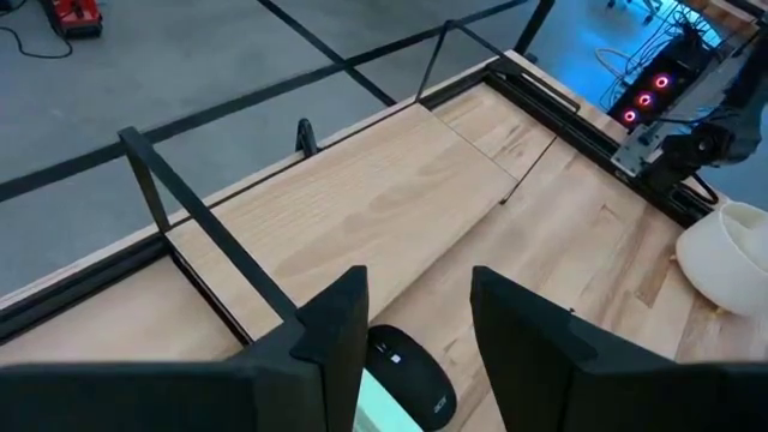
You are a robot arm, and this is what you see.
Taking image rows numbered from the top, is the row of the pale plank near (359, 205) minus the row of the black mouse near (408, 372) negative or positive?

Negative

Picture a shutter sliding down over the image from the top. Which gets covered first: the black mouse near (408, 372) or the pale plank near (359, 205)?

The pale plank

